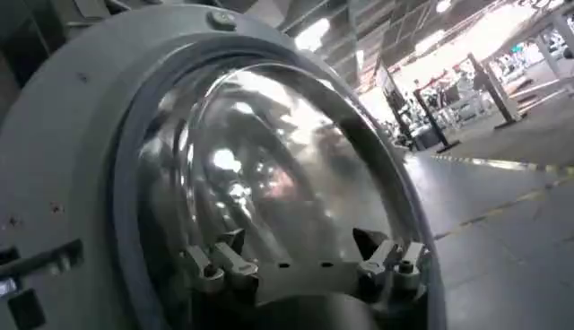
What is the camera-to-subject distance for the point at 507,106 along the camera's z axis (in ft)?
11.60

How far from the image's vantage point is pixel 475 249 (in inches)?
49.54

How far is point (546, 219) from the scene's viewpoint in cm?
118.1

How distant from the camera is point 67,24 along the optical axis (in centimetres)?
38.2
